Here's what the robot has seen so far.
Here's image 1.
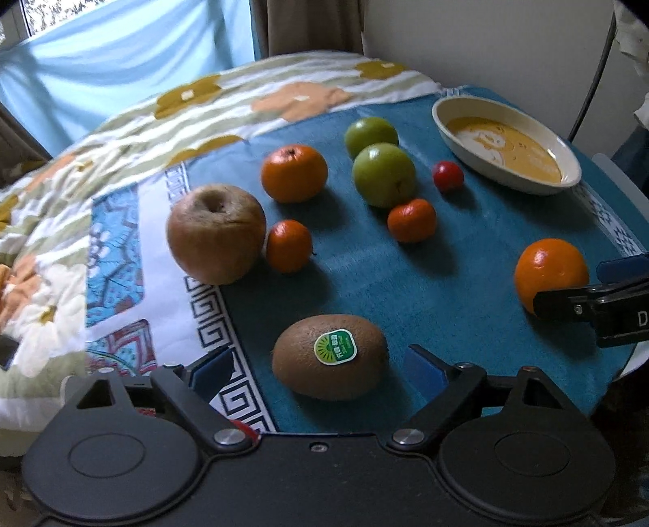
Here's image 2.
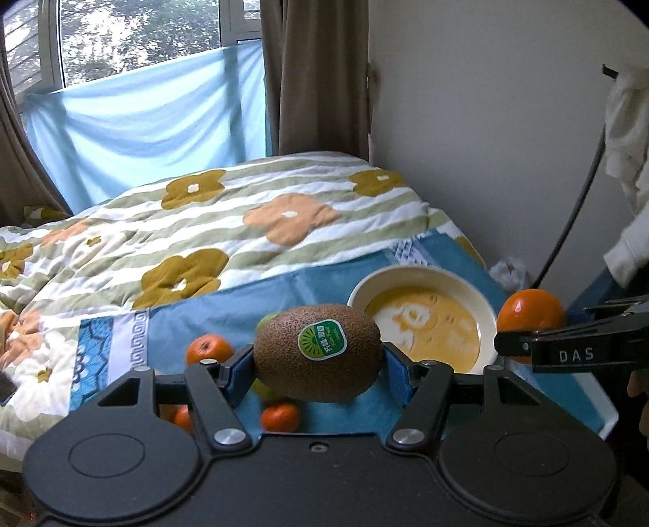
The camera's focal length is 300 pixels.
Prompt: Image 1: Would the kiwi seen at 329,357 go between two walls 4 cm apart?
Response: no

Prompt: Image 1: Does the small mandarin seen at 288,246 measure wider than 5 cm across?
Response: no

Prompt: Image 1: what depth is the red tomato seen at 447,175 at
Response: approximately 24 cm

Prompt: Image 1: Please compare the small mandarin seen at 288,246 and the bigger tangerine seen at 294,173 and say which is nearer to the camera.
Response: the small mandarin

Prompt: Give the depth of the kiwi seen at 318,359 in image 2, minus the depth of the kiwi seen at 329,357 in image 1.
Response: -3 cm

